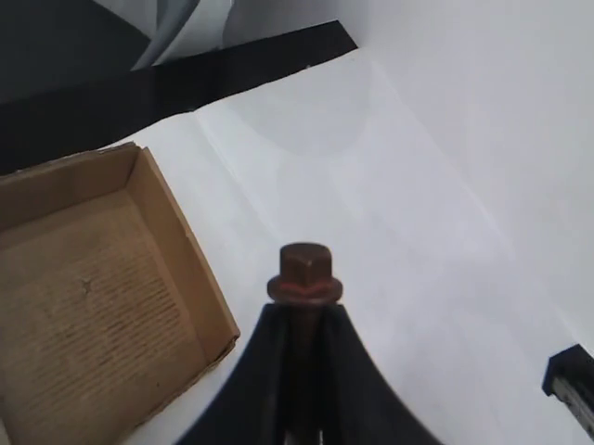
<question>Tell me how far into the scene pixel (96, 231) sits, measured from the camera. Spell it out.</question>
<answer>thirty-seven centimetres</answer>
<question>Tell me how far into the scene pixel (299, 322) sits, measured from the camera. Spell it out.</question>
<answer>ten centimetres</answer>
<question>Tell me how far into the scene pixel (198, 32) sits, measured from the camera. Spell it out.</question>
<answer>fifty centimetres</answer>
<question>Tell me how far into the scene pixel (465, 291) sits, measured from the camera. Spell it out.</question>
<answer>fifty-three centimetres</answer>
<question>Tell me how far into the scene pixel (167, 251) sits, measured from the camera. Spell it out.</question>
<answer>thirty-seven centimetres</answer>
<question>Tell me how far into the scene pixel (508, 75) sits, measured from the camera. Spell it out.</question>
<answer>forty-nine centimetres</answer>
